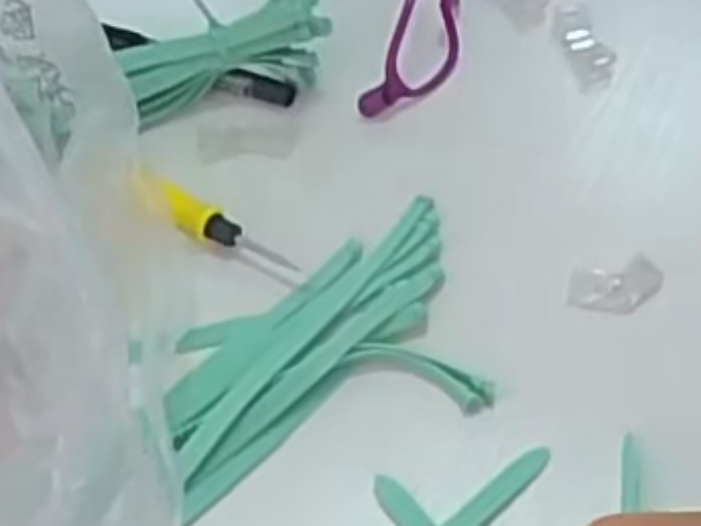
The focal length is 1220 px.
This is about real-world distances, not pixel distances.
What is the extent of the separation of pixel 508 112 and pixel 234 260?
0.607ft

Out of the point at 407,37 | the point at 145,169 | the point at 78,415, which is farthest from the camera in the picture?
the point at 407,37

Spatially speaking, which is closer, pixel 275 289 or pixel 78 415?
pixel 78 415

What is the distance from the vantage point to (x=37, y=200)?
0.455 m

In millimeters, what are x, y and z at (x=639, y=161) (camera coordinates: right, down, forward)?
(166, -59, 689)

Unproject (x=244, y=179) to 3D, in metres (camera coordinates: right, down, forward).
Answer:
(-0.056, -0.045, 0.668)

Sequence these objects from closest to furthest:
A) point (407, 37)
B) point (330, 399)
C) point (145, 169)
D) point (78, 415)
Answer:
1. point (78, 415)
2. point (330, 399)
3. point (145, 169)
4. point (407, 37)

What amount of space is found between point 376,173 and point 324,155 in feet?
0.108

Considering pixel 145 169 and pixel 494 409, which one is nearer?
pixel 494 409

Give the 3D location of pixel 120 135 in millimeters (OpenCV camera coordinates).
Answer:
(-117, -66, 646)

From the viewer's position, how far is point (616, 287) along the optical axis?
607 millimetres

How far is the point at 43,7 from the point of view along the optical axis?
24.12 inches

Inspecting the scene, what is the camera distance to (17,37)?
62.3 centimetres

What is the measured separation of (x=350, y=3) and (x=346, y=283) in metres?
0.208

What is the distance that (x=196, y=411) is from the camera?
57.0 centimetres

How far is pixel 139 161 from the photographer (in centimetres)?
65.0

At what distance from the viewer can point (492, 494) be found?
54.6 cm

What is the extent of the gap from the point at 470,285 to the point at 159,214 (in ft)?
0.532

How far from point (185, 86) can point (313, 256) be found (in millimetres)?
138

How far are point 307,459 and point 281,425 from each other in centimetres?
2.0

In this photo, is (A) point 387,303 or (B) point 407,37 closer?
(A) point 387,303

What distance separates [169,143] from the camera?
2.265 feet

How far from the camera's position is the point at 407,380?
582 mm
